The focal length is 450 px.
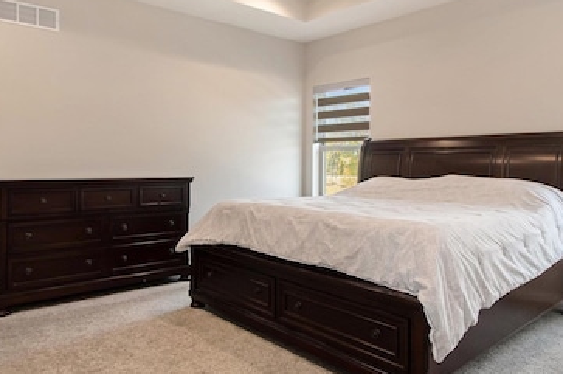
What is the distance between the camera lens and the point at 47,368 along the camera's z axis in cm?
252

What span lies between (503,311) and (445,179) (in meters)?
1.55

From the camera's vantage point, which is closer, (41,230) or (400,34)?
(41,230)

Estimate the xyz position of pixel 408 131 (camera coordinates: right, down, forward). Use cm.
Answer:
(136, -61, 483)

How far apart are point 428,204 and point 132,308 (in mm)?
2473

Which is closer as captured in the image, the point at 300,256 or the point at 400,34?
the point at 300,256

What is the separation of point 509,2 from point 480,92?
0.82 meters

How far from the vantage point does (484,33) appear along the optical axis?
421 centimetres

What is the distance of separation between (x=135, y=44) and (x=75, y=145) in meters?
1.19

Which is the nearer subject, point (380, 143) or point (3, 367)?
point (3, 367)

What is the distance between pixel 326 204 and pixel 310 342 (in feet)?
3.61

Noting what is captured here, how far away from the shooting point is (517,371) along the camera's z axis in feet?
8.66

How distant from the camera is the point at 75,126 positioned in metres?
3.99

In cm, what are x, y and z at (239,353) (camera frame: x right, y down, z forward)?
(-26, 100, 278)

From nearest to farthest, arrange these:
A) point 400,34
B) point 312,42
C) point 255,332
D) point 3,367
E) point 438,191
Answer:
point 3,367
point 255,332
point 438,191
point 400,34
point 312,42

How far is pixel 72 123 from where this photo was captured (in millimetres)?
3973

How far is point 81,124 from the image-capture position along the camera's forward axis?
4034 millimetres

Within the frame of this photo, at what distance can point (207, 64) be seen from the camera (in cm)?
492

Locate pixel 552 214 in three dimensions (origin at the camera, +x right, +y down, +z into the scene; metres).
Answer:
(1.86, 0.18, 3.18)

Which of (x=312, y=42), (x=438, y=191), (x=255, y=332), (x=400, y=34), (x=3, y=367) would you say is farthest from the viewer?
(x=312, y=42)

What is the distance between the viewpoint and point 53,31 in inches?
150

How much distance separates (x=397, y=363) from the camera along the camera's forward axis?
2235 mm

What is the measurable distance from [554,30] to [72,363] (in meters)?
4.37
